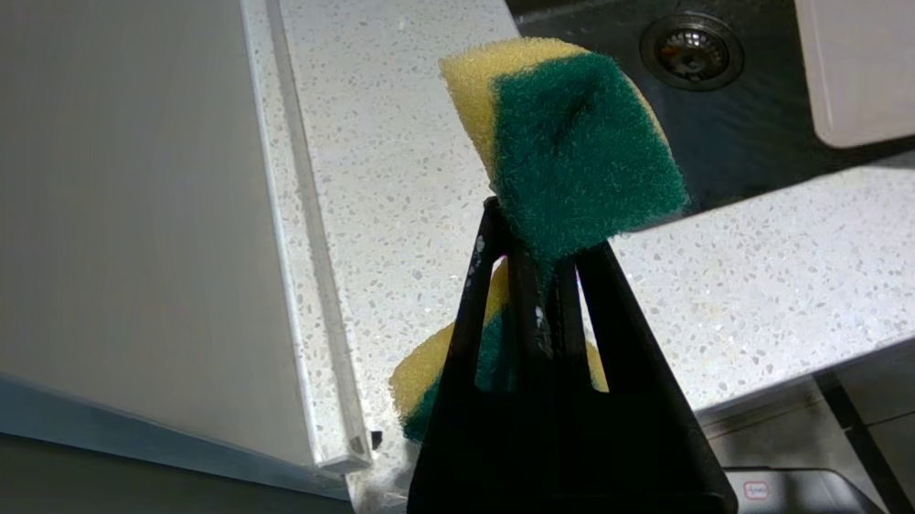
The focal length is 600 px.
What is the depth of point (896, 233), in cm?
32.5
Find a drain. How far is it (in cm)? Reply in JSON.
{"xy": [691, 48], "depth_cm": 69.5}
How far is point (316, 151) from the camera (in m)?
0.38
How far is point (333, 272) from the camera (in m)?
0.34
